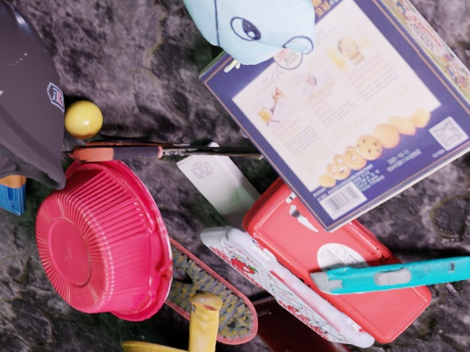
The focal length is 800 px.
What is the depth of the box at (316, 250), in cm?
78.8
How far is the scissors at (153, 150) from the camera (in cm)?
77.0
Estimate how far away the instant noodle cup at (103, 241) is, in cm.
86.9
